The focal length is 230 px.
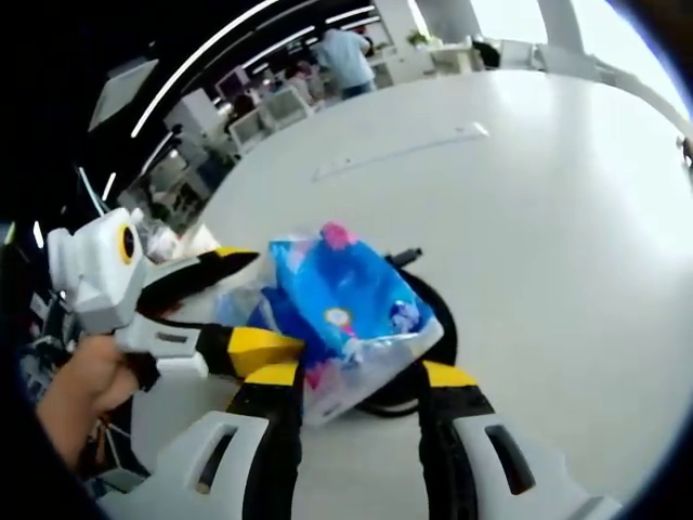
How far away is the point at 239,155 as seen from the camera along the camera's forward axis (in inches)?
82.14

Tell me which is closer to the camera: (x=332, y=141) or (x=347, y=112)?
(x=332, y=141)

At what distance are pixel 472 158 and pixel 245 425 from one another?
335mm

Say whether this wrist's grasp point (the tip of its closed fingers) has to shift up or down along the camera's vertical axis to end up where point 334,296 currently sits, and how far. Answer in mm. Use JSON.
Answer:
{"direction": "up", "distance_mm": 33}

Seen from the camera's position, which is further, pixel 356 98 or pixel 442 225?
pixel 356 98

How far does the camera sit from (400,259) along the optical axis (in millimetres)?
171

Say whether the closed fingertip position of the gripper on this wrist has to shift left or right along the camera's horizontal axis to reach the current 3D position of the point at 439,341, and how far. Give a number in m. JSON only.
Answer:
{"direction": "right", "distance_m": 0.045}

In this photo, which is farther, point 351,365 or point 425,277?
point 425,277

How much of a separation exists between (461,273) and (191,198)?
4.513m

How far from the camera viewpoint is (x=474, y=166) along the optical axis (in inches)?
9.59

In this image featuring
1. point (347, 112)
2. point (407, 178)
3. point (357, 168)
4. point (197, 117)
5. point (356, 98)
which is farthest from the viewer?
point (197, 117)

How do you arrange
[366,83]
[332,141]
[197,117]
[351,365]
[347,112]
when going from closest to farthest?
[351,365], [332,141], [347,112], [366,83], [197,117]

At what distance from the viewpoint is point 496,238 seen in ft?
0.585

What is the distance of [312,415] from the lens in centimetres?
11.1

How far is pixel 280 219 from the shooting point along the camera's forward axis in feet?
1.095

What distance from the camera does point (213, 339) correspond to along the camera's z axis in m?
0.092

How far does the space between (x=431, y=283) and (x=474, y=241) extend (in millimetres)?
58

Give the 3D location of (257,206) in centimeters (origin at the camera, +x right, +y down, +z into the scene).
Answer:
(-19.4, -11.1, 40.3)

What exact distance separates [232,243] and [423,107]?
493mm

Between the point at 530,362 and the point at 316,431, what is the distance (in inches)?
6.47

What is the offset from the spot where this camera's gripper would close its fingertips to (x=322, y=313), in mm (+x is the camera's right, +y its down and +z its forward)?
(-33, -25, 8)

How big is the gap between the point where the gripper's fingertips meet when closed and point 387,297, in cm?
3.8

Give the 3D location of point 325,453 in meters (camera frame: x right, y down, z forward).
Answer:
(-0.024, 0.142, 0.127)

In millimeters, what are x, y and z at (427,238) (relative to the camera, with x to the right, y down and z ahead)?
(66, -24, 209)

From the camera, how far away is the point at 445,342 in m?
0.142

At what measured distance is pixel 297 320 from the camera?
13.4 cm

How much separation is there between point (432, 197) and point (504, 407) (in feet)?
0.704
